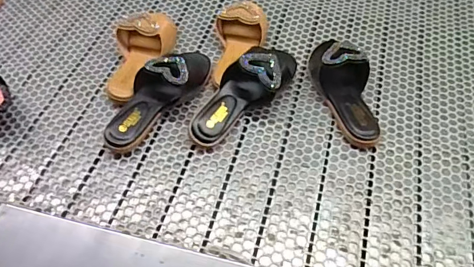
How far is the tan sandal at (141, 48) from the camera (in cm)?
71.3
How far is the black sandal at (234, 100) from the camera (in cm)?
63.7
